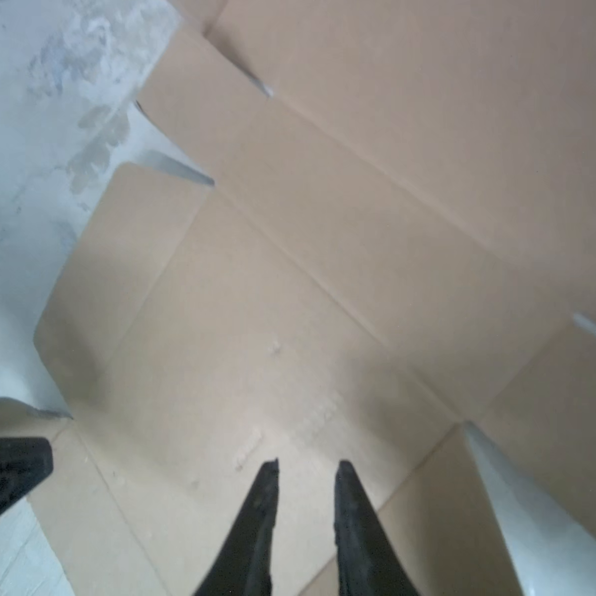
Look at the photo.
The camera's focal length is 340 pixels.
Robot, how far up or down in your own frame do you need to shift to line up with the brown corrugated cardboard box at column 468, row 177? Round it.
Answer: Move 0.07 m up.
How far is the brown corrugated cardboard box at column 468, row 177 from where the picture was taken? Round it.
Answer: Roughly 0.12 m.
Which way should the end effector shift to line up with the brown corrugated cardboard box at column 468, row 177, left or right?
Answer: Pretty sure it's right.
